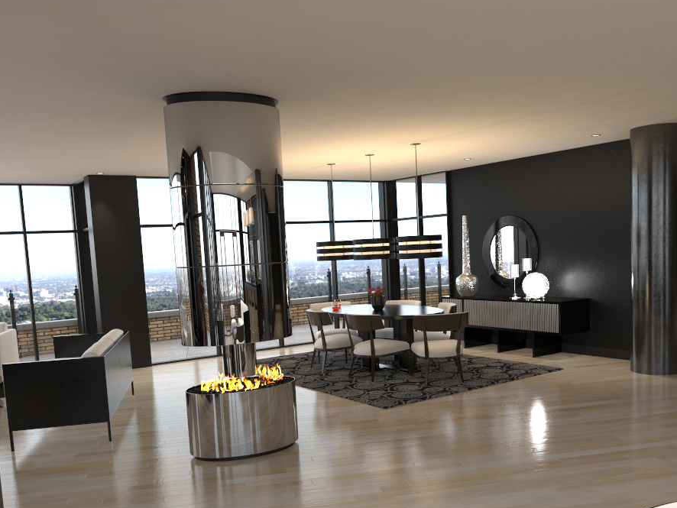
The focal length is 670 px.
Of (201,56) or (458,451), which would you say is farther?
(458,451)

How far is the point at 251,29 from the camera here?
3.70 meters

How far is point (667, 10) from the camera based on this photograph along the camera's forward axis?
3.68 m

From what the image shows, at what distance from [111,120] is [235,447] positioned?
116 inches

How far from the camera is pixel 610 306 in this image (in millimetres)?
8565

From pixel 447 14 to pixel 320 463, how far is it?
10.2ft

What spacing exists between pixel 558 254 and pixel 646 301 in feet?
6.34

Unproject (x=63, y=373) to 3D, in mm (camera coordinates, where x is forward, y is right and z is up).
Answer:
(5716, -2336, -1015)

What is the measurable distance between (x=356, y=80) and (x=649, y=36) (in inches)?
74.3

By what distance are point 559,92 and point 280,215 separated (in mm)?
2453

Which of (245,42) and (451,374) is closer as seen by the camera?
(245,42)

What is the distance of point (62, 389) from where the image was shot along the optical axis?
5711 mm

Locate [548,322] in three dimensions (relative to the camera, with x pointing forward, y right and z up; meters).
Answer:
(8.66, 2.72, -0.89)

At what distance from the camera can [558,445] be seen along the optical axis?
4.98 meters

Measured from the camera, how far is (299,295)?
11.3 m

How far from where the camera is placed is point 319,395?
7.21 meters

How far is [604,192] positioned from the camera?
28.3 ft

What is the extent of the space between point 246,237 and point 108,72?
1428 mm

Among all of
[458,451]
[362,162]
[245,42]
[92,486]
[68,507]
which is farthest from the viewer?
[362,162]

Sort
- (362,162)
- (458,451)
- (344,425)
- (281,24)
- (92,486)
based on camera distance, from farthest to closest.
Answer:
1. (362,162)
2. (344,425)
3. (458,451)
4. (92,486)
5. (281,24)

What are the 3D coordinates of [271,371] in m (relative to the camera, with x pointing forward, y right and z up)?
(5.40, -0.54, -0.95)

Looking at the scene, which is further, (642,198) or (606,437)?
(642,198)

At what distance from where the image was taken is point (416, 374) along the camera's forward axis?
802cm
